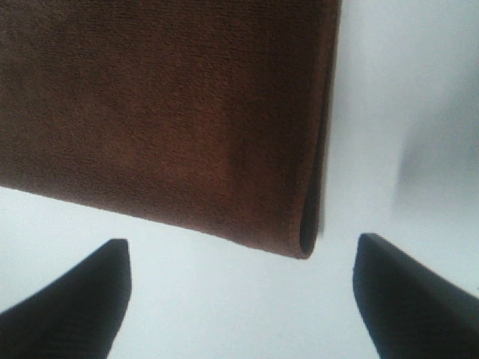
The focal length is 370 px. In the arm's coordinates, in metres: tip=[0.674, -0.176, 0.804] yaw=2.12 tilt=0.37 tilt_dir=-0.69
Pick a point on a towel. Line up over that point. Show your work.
Towel: at (165, 112)
Spot straight below the gripper: (278, 189)
Error right in the picture ≈ -0.057 m
Error up in the picture ≈ 0.024 m
Picture right, in the arm's axes = (cos(yaw), sin(yaw)) = (cos(2.12), sin(2.12)) = (-0.522, 0.853)
Picture up, in the arm's axes = (-sin(yaw), cos(yaw)) = (-0.853, -0.522)
Move = error right * picture right + error up * picture up = -0.057 * (-0.522, 0.853) + 0.024 * (-0.853, -0.522) = (0.009, -0.061) m
New position = tip + move = (0.674, -0.176) + (0.009, -0.061) = (0.683, -0.237) m
Distance to move = sqrt(0.009^2 + (-0.061)^2) = 0.062 m
Lined up already (within 0.02 m)? 0.062 >= 0.02, so no
